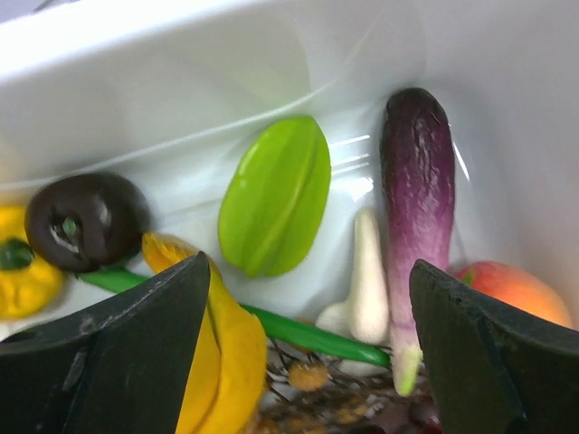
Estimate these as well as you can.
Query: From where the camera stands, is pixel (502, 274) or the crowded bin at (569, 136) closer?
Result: the crowded bin at (569, 136)
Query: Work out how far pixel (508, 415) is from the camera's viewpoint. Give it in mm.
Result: 70 mm
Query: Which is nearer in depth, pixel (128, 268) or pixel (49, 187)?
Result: pixel (49, 187)
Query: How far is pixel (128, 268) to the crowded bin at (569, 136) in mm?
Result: 264 mm
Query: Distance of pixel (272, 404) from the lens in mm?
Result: 235 mm
